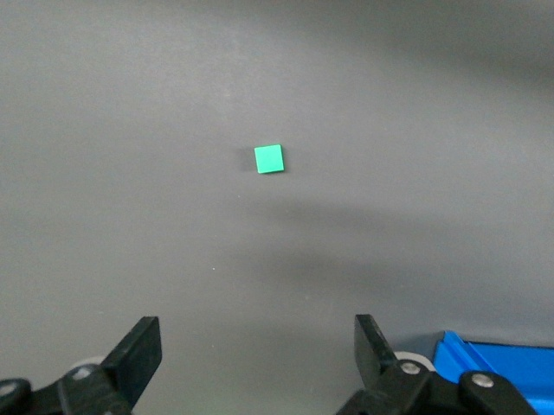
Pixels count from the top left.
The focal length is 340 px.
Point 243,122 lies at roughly 48.3 centimeters from the camera.
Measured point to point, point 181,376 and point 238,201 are 33.0 centimeters apart.
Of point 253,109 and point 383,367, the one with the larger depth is point 253,109.
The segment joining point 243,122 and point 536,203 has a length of 46.9 centimeters.
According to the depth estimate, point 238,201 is 51.1 centimeters from the camera.
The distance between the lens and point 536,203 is 52.0 centimeters.
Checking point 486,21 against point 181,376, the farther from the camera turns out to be point 181,376.
